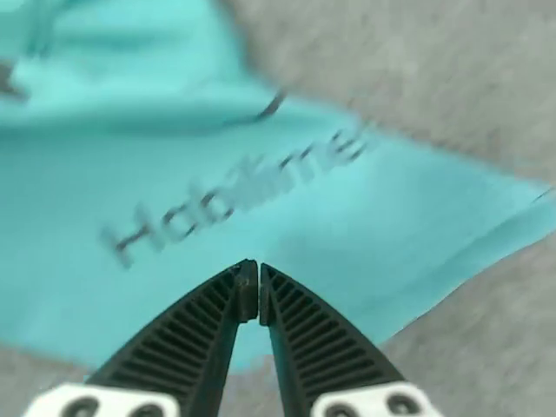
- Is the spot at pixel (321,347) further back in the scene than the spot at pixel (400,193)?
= No.
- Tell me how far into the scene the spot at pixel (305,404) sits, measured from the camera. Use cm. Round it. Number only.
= 8
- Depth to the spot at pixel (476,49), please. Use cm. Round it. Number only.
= 18
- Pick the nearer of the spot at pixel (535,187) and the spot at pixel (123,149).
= spot at pixel (123,149)
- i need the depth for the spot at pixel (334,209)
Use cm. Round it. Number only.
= 18
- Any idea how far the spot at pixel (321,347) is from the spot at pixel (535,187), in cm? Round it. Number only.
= 16
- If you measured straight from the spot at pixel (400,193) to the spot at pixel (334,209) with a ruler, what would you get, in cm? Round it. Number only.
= 3
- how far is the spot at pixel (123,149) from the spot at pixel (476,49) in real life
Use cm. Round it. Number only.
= 16
